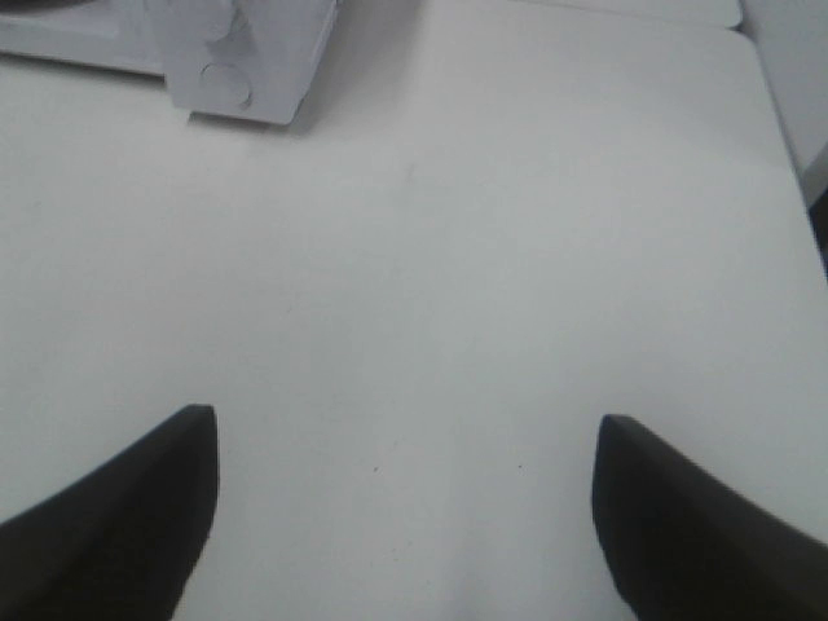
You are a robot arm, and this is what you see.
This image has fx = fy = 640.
Check whether the width of the round button @ <225, 84> is under 2 inches.
Answer:
Yes.
What's the camera's distance to the microwave @ <239, 58>, in inches? Spell it out.
Answer:
Eighteen inches.
Where along the depth axis is the round button @ <225, 84>, counting from the camera, in inches? Spell it out.
Answer:
Eighteen inches.
